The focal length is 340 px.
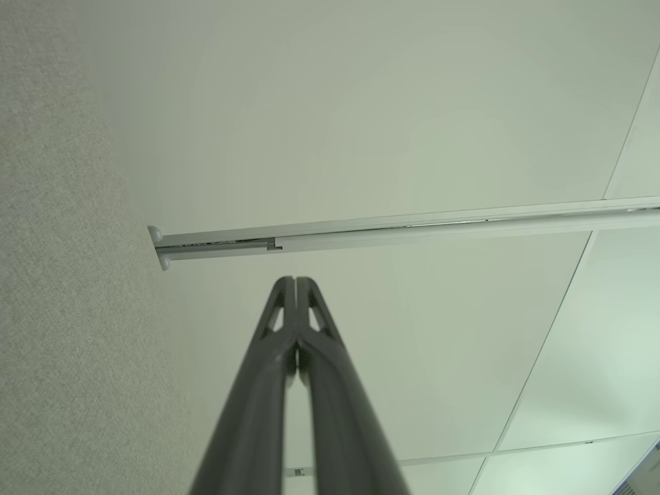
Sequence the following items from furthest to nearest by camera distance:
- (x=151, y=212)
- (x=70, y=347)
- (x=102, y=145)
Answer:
(x=151, y=212) → (x=102, y=145) → (x=70, y=347)

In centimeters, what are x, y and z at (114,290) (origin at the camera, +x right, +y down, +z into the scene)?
(-18.1, 3.6, 27.1)

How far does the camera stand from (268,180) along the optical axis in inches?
26.50

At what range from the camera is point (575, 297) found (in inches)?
34.85

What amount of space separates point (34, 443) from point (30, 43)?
0.802ft

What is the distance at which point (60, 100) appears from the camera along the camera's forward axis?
22.0 cm

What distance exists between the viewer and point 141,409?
0.971ft

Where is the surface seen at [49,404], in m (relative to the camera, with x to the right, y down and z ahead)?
(-0.165, 0.093, 0.184)

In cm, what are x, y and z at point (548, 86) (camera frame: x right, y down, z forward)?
(38.1, -28.2, 60.7)

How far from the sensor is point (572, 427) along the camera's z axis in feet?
3.912

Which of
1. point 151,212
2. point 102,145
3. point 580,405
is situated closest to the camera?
point 102,145

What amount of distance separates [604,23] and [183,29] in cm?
69.3

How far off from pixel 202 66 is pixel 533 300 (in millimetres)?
910

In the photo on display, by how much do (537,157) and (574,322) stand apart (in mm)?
513

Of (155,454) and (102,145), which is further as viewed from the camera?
(155,454)

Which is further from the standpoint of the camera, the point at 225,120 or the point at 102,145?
the point at 225,120

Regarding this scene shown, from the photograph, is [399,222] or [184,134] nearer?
[184,134]

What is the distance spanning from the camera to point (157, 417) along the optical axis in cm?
32.8

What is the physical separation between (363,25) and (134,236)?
49.1cm

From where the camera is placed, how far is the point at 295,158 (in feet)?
2.151

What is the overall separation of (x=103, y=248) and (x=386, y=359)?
0.842 m

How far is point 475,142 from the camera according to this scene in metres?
0.670

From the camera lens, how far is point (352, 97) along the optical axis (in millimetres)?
608
